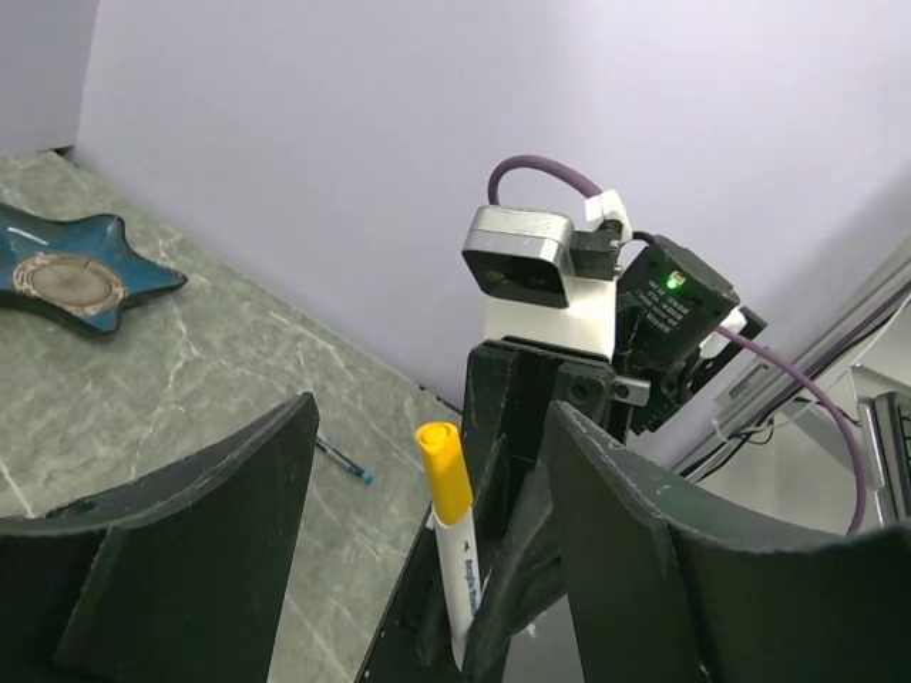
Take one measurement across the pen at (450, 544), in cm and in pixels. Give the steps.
Physical size ~ 1.2 cm
Edge pixels: (437, 547), (474, 541)
Size in pixels = sqrt((474 - 437)**2 + (547 - 541)**2) = 37 px
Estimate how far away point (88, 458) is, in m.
0.48
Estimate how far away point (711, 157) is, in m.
0.65
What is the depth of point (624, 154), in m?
0.66
